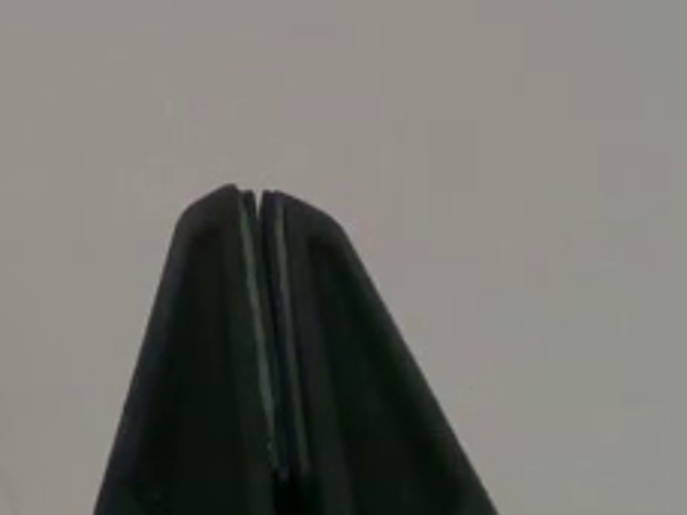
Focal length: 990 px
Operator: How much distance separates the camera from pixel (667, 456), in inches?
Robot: 13.1 inches
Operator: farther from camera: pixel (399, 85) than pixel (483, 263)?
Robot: yes
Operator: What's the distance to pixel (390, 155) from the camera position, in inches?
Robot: 16.0 inches
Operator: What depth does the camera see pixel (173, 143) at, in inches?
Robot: 15.7 inches
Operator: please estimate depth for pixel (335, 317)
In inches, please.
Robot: 3.7 inches
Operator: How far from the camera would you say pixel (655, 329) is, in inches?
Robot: 14.3 inches
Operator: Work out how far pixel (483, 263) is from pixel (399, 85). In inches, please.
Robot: 4.0 inches
